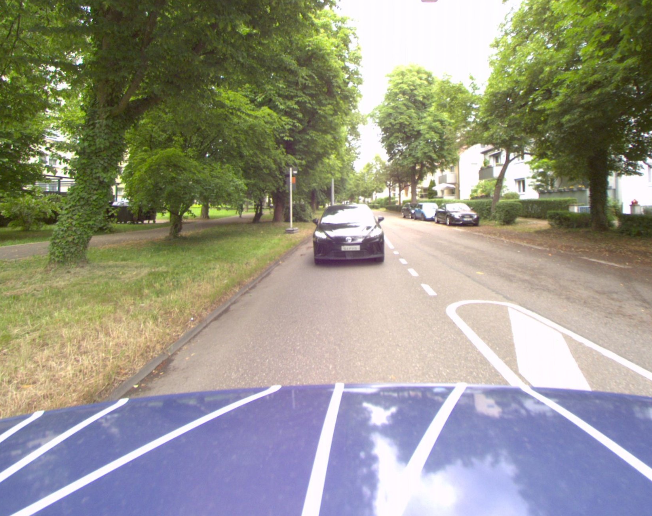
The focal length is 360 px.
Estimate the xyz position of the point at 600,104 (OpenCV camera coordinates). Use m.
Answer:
(7.33, -4.04, 8.78)

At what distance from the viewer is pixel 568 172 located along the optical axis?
15.6 meters

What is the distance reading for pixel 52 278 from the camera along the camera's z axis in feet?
21.6

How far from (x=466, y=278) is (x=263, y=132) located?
10446 millimetres

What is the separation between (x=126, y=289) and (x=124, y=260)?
11.4 feet

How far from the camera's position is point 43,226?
17.7 metres

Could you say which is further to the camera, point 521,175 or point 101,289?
point 521,175

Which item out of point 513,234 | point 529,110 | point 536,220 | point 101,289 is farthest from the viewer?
point 536,220

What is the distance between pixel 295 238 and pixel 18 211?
1251 cm

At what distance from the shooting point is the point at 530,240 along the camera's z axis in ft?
45.1

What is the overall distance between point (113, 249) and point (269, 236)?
613 centimetres

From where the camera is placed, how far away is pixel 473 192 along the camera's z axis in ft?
122

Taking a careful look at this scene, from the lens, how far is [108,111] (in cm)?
590

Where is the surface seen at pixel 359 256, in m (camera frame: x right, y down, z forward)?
(0.81, -0.06, 8.44)

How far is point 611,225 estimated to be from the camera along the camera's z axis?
1360 centimetres

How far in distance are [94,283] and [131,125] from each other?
2.86 meters

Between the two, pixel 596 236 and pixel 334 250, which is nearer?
pixel 334 250

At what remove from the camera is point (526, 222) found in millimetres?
20540

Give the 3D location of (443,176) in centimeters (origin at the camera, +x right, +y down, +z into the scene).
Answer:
(1617, -1110, 4722)

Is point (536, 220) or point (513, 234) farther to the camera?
point (536, 220)

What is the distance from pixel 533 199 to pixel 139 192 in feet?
80.3

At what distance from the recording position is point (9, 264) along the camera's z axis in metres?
9.06

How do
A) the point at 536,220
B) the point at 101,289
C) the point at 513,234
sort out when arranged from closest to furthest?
the point at 101,289 < the point at 513,234 < the point at 536,220
